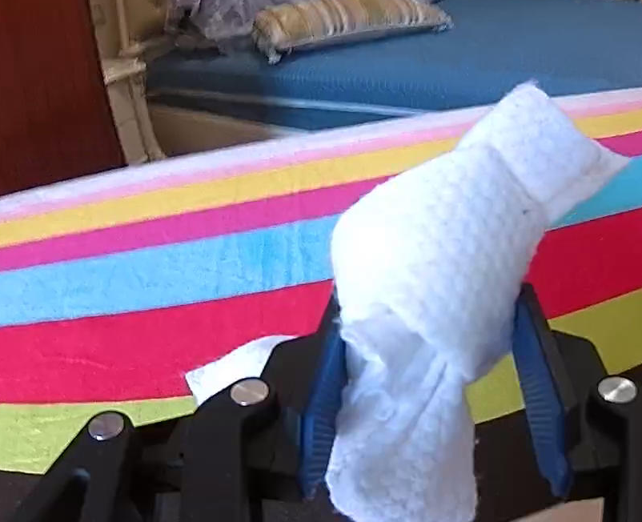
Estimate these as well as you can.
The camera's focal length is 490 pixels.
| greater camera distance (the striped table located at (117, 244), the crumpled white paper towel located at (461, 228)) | striped table |
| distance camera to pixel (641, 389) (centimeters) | 7 |
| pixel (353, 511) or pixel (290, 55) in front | pixel (353, 511) |
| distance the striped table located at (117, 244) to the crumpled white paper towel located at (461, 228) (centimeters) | 30 |
